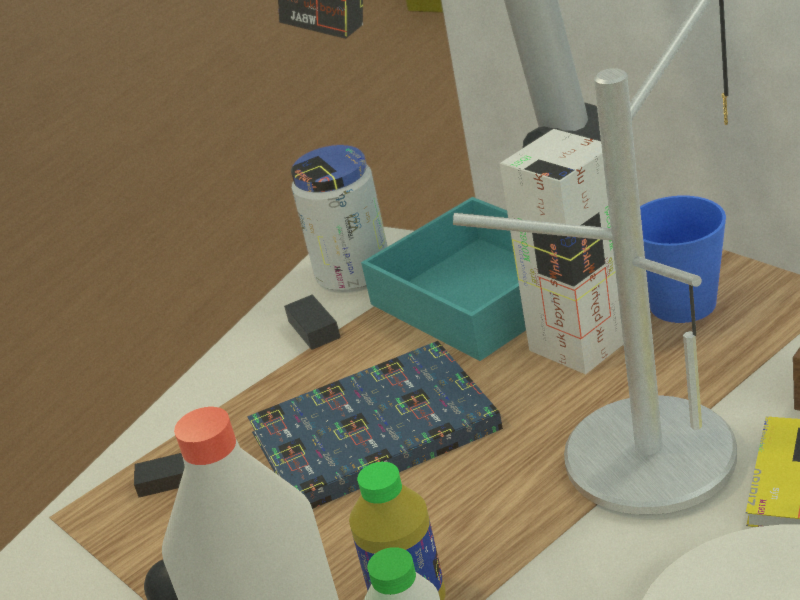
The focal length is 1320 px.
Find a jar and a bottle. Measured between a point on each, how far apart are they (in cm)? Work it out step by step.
Jar: pixel (338, 214), depth ≈ 133.5 cm
Bottle: pixel (393, 523), depth ≈ 93.5 cm
Offset across the image ≈ 25.2 cm
Depth offset = 133.5 − 93.5 = 40.0 cm
Distance = √(offset across the image² + depth offset²) = √(25.2² + 40.0²) = 47.3 cm
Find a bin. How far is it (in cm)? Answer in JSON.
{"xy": [454, 277], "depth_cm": 136.7}
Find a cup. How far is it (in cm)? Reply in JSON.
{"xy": [687, 256], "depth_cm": 118.0}
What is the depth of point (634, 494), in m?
1.03
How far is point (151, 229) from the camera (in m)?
3.34
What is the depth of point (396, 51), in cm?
402.8
